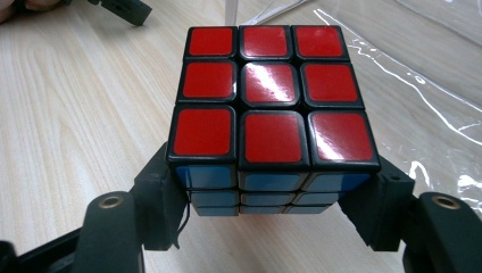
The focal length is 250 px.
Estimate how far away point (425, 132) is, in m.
0.18
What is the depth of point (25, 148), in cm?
17.6
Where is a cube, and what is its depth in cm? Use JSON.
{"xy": [273, 167], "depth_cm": 6.7}
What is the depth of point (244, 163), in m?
0.07
